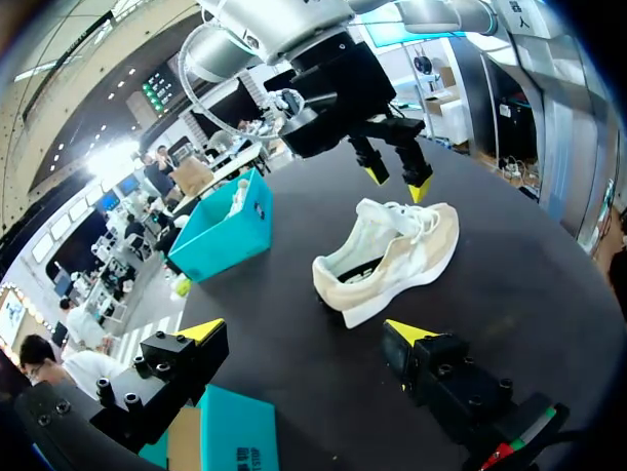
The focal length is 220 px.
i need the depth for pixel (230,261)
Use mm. Depth: 601 millimeters.
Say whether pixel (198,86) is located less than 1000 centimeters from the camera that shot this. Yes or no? Yes.
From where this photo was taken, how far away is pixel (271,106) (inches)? Roughly 180.6 inches from the viewpoint.
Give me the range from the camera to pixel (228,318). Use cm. The depth is 45.8 centimeters.
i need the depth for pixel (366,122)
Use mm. I'd say 172 millimeters.
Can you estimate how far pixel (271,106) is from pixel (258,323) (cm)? Around 543.6 centimeters.
